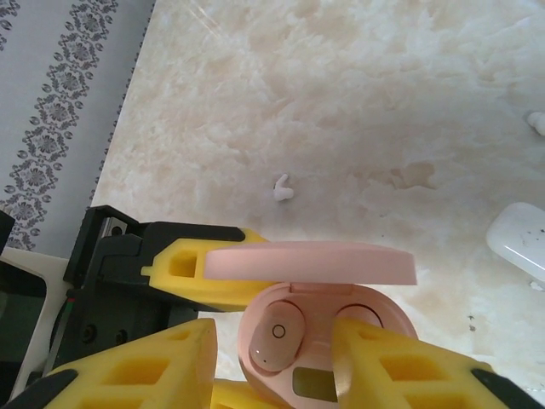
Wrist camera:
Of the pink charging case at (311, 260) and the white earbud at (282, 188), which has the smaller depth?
pink charging case
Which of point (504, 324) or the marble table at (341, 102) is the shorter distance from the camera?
point (504, 324)
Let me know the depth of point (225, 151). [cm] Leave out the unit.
44.8
